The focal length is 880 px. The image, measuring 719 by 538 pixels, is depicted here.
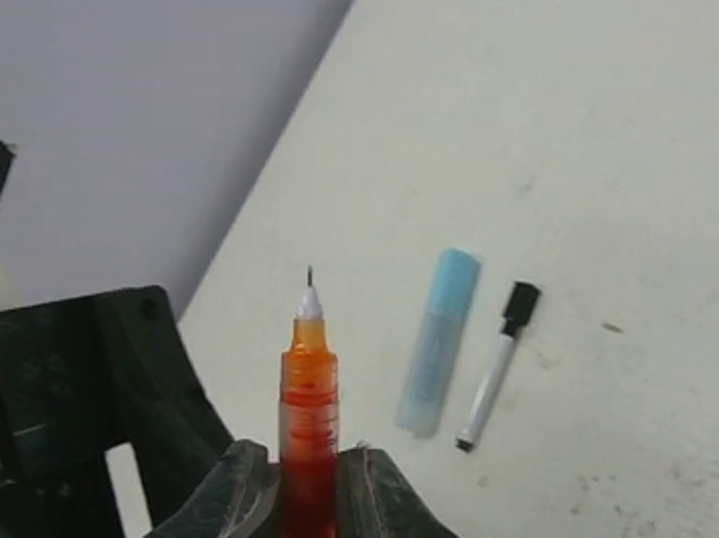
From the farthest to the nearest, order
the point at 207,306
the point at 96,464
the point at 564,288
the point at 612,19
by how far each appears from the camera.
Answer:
the point at 207,306 → the point at 612,19 → the point at 564,288 → the point at 96,464

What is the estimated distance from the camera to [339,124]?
737 mm

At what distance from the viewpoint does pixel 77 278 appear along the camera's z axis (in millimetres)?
720

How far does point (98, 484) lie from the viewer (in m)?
0.277

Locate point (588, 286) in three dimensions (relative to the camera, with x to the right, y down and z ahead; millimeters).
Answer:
(129, 11, 504)

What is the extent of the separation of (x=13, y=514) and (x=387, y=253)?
1.345ft

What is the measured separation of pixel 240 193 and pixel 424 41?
8.34 inches

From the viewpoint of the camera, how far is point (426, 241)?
1.990 feet

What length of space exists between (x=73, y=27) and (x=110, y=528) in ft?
1.641

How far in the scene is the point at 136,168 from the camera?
2.406 feet

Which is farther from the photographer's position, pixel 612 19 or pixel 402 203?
pixel 402 203

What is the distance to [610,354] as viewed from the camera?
0.474 m

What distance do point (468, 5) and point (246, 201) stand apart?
0.847 feet

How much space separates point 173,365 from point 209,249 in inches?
20.55

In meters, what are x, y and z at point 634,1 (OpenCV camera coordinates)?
(0.175, -0.170, 0.584)

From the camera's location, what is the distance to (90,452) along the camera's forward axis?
266 mm

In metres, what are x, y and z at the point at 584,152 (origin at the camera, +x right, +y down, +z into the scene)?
(0.137, -0.070, 0.553)

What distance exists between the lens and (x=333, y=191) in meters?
0.701

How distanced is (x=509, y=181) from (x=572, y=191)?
50mm

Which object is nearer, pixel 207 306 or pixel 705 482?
pixel 705 482

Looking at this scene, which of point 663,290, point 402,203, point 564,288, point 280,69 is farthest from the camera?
point 280,69

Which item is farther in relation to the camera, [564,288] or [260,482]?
[564,288]

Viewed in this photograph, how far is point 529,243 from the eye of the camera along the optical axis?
0.546 metres
